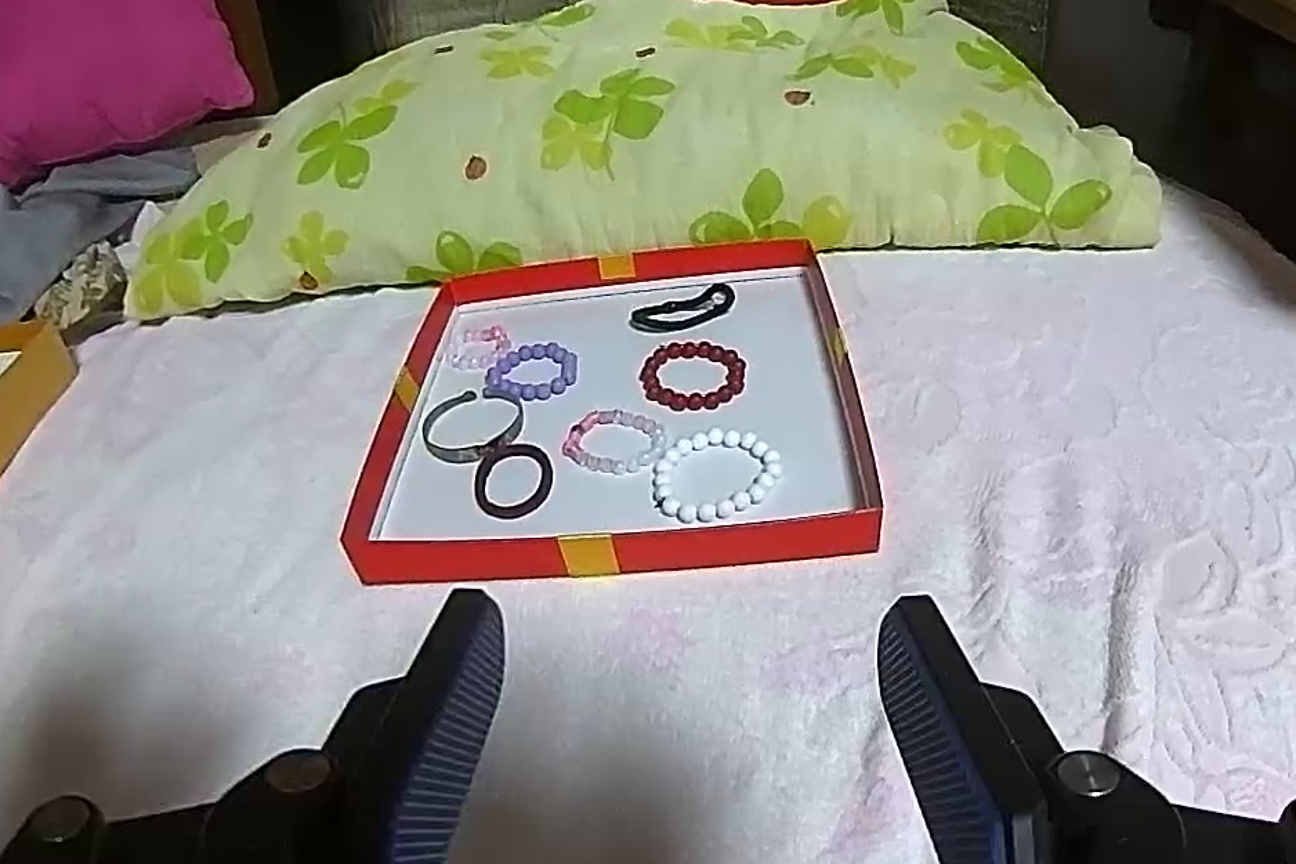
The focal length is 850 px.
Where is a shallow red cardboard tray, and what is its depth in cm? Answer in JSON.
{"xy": [857, 530], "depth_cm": 38.3}
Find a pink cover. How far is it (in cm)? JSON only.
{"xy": [97, 43], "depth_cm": 74.9}
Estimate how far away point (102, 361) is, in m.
0.633
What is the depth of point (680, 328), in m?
0.551
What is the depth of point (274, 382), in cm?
56.4
